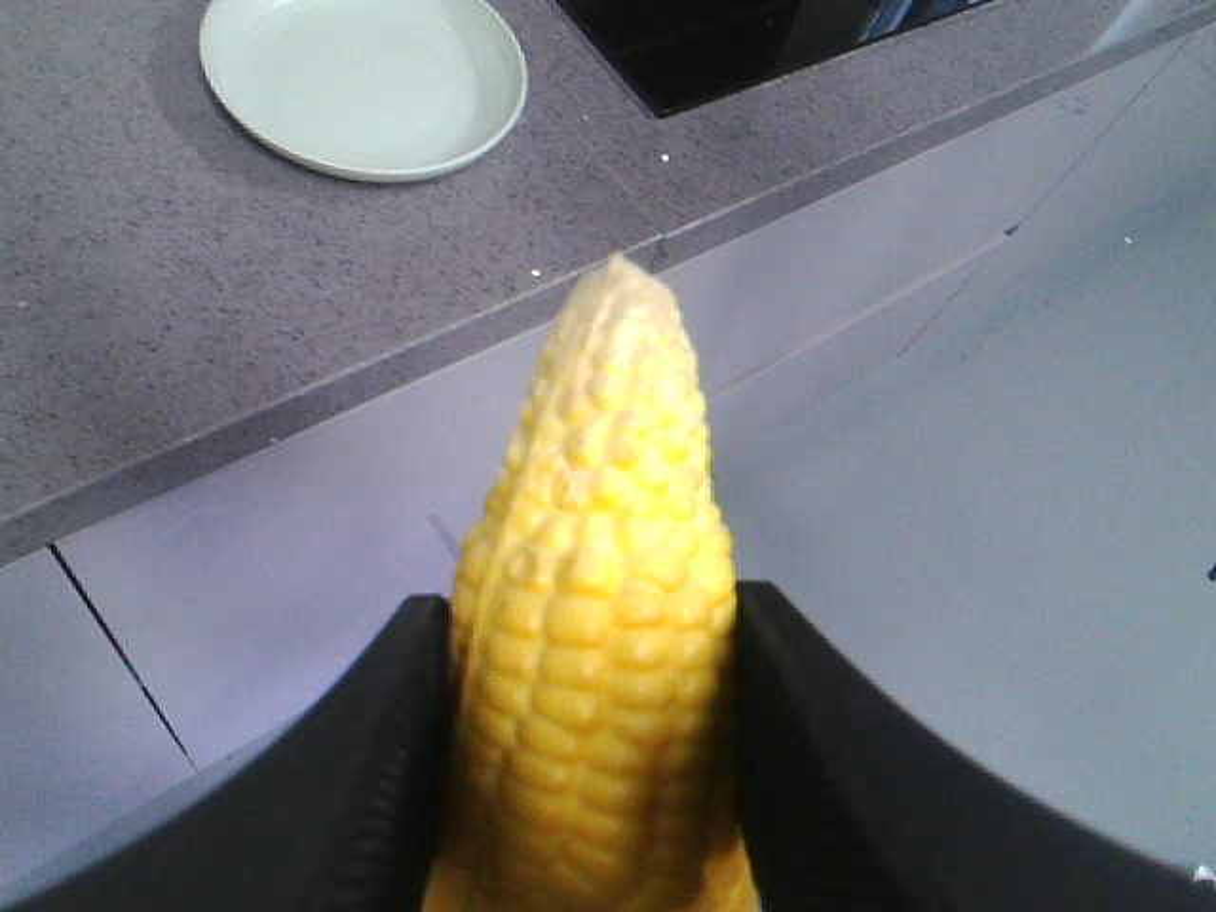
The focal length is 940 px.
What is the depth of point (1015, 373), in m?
1.78
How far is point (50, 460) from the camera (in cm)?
44.1
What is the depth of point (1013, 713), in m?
1.43
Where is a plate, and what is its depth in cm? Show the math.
Position in the image: (365, 90)
Endpoints: (215, 91), (525, 91)
Span in the image = 525 - 215 = 310 px
Actual span: about 18.4 cm
Distance from the camera = focal length * actual span / span in the image = 940 * 18.4 / 310 = 55.8 cm
